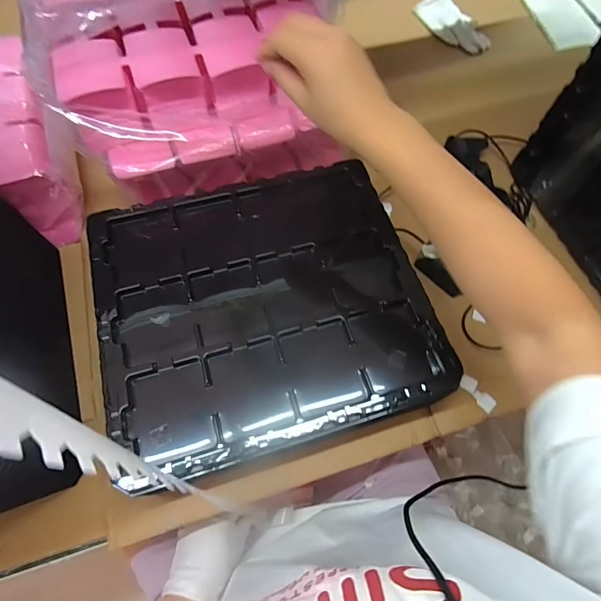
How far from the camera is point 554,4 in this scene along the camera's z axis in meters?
0.795

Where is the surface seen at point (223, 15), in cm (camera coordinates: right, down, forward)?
(-9.3, -35.0, 48.0)

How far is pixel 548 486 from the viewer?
0.242m

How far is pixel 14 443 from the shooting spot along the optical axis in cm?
12.2

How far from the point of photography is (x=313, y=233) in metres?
0.539

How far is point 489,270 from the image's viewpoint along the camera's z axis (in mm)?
308

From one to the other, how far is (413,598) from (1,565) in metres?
0.437

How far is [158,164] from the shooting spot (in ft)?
1.595

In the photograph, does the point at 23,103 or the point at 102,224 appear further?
the point at 23,103

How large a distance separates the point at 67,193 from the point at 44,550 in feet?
1.423

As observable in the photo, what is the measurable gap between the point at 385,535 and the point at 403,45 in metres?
0.850

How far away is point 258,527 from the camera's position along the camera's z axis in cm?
52.6

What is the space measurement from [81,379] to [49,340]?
0.065 metres

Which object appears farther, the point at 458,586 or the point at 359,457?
the point at 359,457

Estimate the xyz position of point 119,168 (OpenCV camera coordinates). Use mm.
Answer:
(-219, -160, 474)

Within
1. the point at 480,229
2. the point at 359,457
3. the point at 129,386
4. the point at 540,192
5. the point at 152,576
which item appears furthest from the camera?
the point at 540,192

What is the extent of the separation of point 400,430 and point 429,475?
0.479ft

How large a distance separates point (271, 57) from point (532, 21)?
72.8 centimetres

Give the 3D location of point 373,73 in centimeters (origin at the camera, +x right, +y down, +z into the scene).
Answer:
(6.1, -18.7, 31.8)

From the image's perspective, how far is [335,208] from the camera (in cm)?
51.1

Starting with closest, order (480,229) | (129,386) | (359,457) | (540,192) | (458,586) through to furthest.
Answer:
1. (458,586)
2. (480,229)
3. (129,386)
4. (359,457)
5. (540,192)

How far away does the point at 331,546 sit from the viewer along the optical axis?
42.6 cm

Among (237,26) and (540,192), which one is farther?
(540,192)
